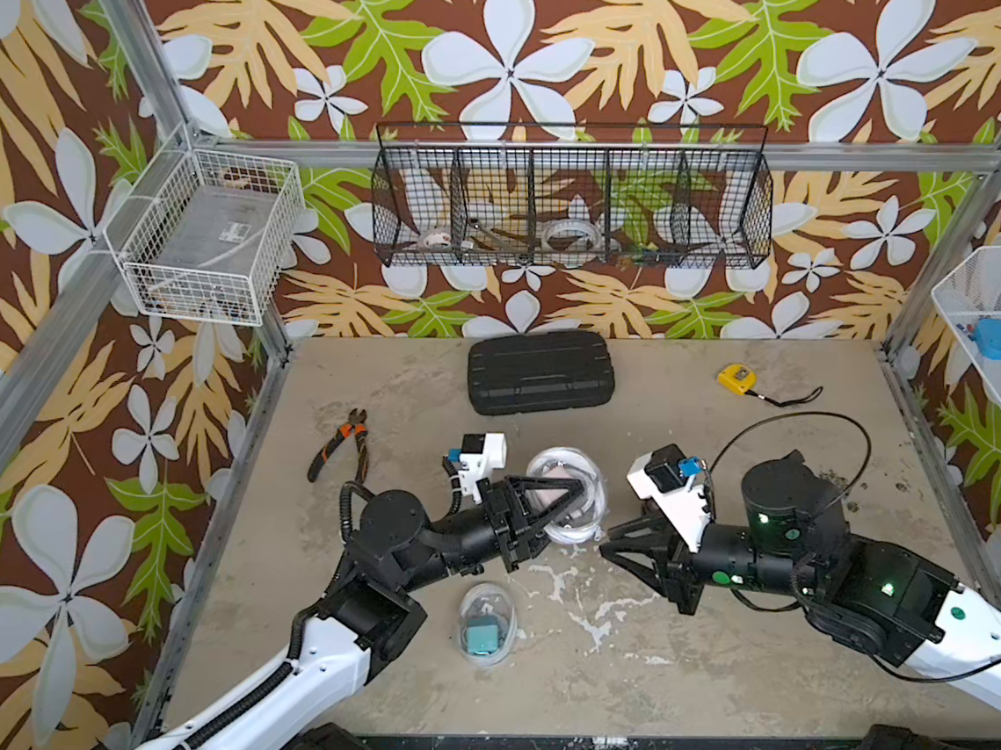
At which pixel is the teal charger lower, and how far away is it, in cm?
(482, 640), 85.2 cm
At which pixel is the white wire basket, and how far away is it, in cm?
(204, 235), 86.7 cm
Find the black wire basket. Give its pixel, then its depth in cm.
(480, 194), 100.0 cm
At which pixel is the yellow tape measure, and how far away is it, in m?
(738, 378), 1.160 m
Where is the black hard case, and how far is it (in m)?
(510, 372), 1.117 m
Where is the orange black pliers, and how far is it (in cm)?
(357, 427), 109.6 cm
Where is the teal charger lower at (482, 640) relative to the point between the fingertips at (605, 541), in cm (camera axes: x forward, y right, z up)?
20.0, -14.6, -17.3
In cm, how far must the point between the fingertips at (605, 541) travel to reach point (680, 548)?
10.7
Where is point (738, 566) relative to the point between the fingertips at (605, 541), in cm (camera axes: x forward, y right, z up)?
-9.4, 10.9, -0.3
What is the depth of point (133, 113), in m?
0.846
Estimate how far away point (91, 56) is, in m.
0.770
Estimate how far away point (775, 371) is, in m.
1.201
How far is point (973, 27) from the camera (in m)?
0.836
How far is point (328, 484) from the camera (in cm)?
104.0
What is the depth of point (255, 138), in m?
0.948
